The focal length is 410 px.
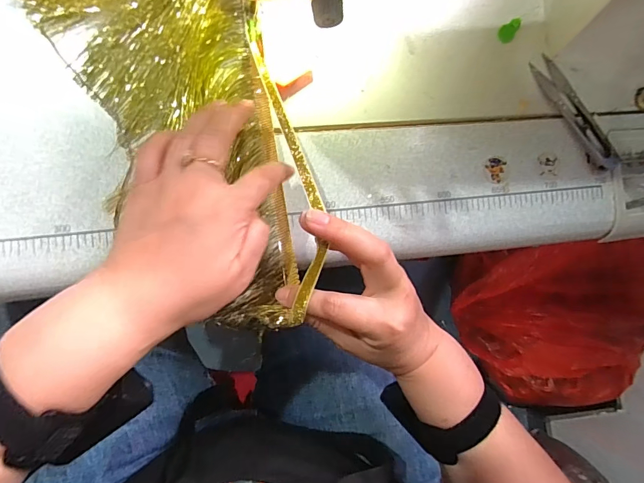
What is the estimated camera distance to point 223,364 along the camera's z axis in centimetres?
103.6

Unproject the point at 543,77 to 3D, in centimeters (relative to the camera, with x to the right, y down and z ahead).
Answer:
(19.9, -14.8, 36.5)

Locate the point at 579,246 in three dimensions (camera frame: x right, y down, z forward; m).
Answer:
(0.540, 0.011, 0.854)

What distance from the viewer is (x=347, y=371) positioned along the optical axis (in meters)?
0.43

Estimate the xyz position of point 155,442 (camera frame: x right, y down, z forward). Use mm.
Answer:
(-174, 210, 425)

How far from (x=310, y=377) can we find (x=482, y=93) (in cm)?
32.8

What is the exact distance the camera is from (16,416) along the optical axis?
0.21 meters

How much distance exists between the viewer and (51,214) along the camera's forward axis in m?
0.30

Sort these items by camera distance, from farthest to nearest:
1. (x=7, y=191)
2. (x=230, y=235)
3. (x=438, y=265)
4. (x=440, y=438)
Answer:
(x=438, y=265) > (x=440, y=438) > (x=7, y=191) > (x=230, y=235)

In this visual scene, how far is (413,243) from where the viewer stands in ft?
1.14

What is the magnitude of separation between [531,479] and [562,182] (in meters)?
0.25

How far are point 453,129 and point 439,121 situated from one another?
14mm

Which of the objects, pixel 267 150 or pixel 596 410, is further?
pixel 596 410

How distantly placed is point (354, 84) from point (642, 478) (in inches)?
35.91

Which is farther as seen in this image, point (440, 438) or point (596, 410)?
point (596, 410)

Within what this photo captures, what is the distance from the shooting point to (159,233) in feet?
0.78

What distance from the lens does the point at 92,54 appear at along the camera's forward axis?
1.020 ft

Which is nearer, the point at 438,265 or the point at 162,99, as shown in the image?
the point at 162,99

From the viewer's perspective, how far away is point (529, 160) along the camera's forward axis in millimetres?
363

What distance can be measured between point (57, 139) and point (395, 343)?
0.957ft

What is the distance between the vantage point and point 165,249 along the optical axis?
0.23m

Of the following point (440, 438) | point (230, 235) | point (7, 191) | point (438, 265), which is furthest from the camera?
point (438, 265)

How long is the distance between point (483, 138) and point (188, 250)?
0.878 ft
